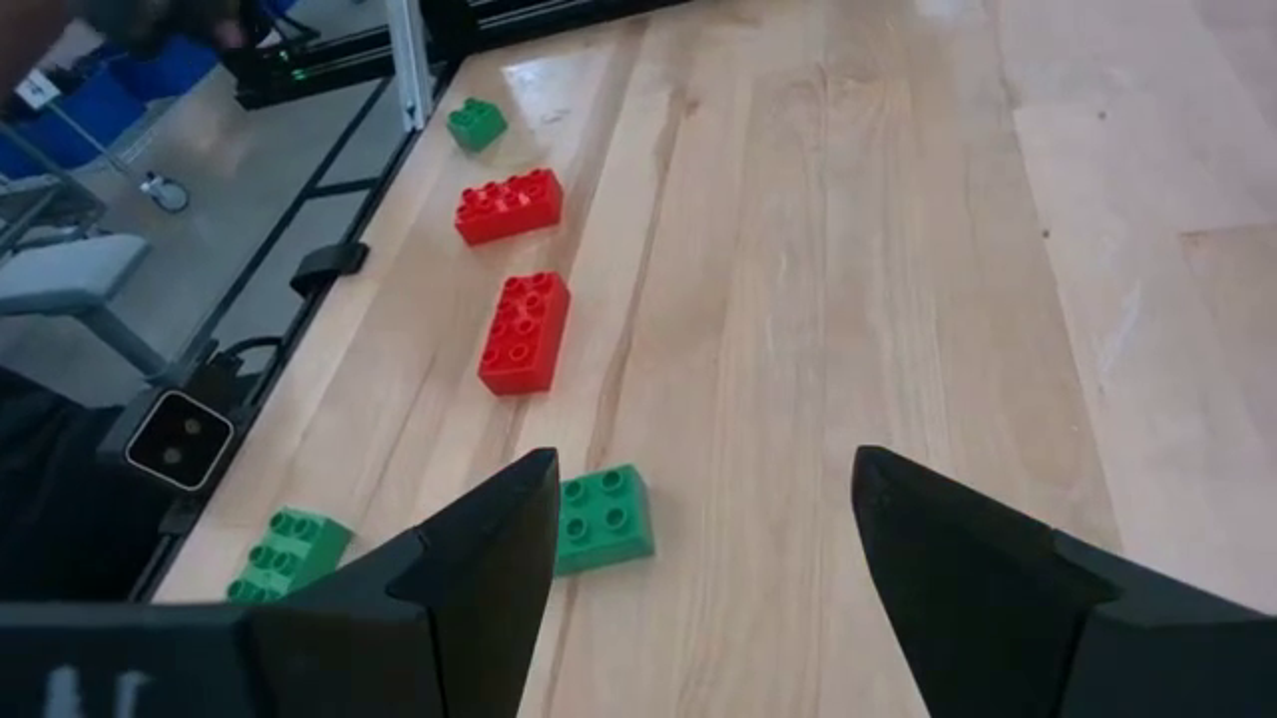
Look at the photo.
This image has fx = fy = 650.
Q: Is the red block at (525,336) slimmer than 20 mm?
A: No
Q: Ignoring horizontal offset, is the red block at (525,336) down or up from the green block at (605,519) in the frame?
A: up
